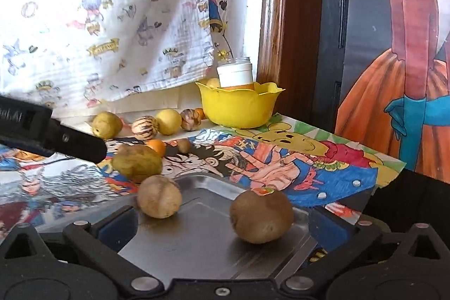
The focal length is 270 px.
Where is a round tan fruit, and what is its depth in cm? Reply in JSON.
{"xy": [160, 197], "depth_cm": 26.7}
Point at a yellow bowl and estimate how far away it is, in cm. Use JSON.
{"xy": [240, 108], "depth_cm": 57.8}
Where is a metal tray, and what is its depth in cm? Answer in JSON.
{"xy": [193, 244], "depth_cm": 24.6}
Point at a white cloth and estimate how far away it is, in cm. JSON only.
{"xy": [81, 3], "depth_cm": 39.6}
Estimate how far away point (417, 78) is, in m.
0.61
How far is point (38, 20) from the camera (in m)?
0.35
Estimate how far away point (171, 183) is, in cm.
28.1
